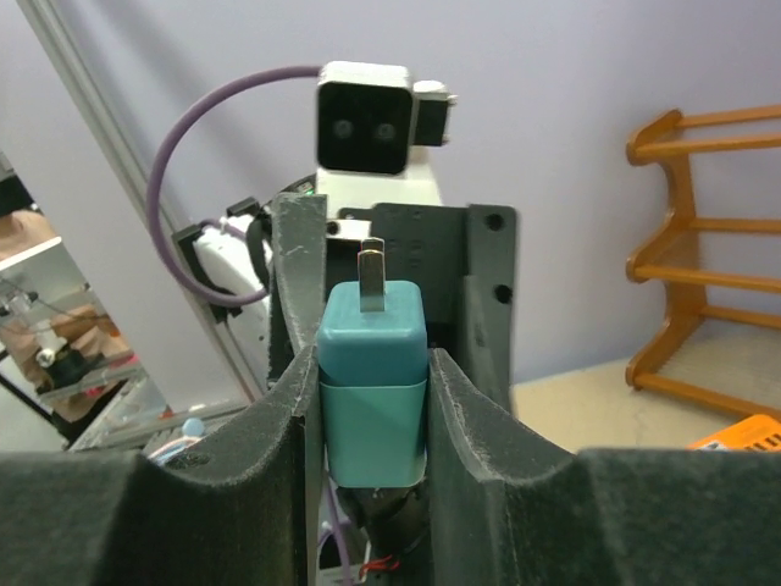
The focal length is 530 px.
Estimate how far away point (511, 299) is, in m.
0.20
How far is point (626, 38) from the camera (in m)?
0.61
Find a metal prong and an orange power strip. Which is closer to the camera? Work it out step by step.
Metal prong: at (370, 256), depth ~ 13.1 cm
Orange power strip: at (758, 434), depth ~ 52.4 cm
Compare the depths: 13.1 < 52.4
Closer to the camera: metal prong
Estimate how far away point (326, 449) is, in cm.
13.4
